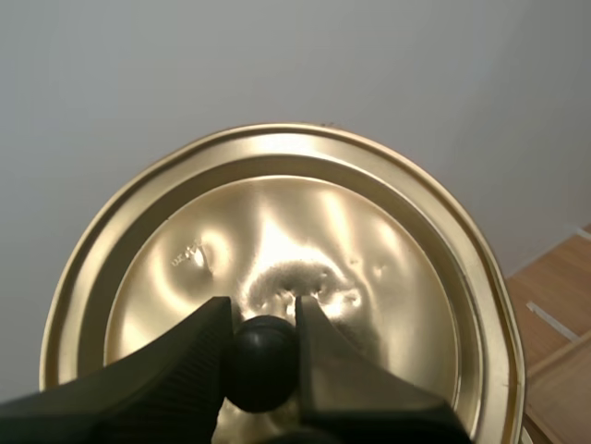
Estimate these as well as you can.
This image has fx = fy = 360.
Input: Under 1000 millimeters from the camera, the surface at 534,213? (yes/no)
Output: Yes.
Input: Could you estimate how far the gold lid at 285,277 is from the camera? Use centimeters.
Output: 13.5 centimeters.
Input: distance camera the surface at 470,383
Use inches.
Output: 4.7 inches.
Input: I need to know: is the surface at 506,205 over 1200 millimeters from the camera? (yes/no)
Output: No.
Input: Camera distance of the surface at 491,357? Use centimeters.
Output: 11.6 centimeters.
